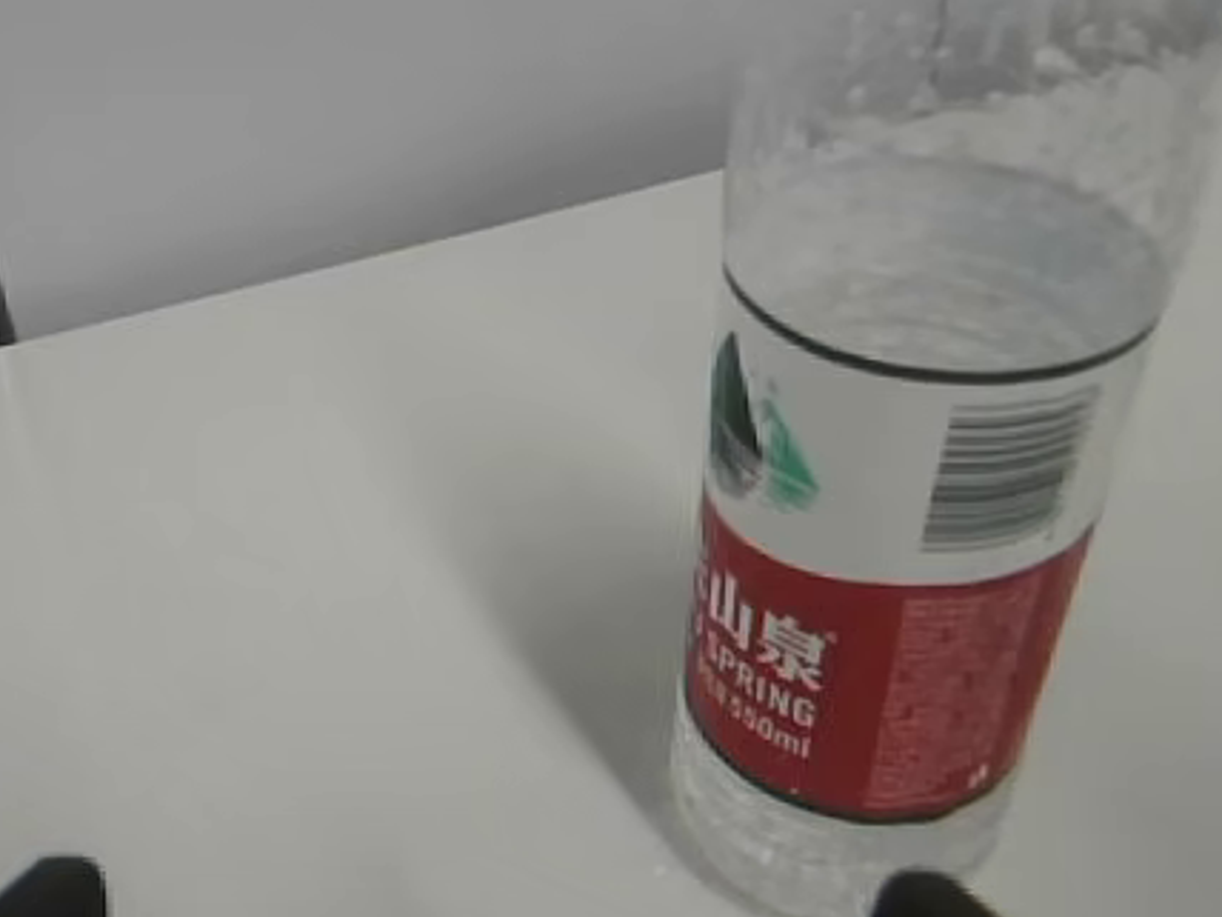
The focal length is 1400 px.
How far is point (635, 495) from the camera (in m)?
0.364
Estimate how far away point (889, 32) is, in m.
0.173
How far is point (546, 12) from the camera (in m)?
0.478
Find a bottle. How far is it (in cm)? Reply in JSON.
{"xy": [980, 98], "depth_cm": 17.2}
